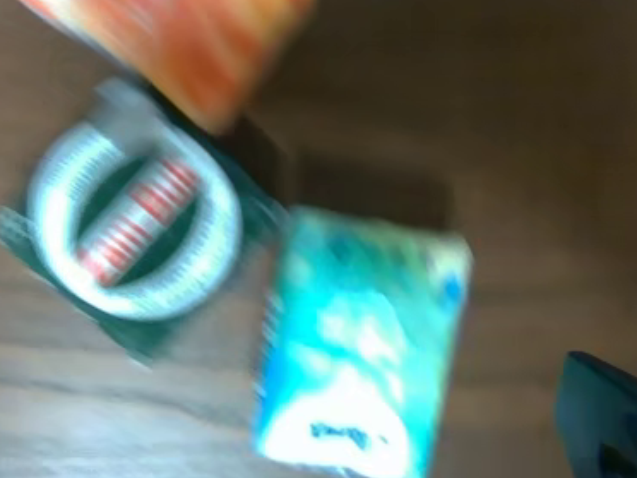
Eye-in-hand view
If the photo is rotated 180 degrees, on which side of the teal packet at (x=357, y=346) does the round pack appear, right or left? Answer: right
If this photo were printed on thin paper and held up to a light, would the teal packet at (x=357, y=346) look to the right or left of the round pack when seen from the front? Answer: right
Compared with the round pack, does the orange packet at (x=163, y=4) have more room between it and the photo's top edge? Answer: no
